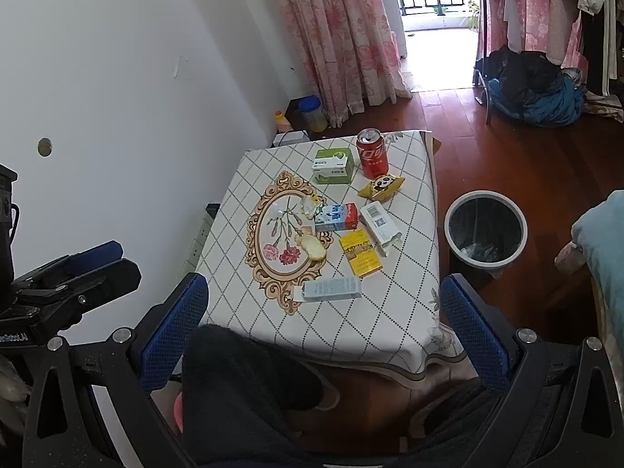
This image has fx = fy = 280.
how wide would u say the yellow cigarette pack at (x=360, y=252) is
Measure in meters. 0.056 m
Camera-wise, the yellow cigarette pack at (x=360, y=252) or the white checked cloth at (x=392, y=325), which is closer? the white checked cloth
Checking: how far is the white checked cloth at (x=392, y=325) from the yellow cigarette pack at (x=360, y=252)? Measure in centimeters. 16.0 cm
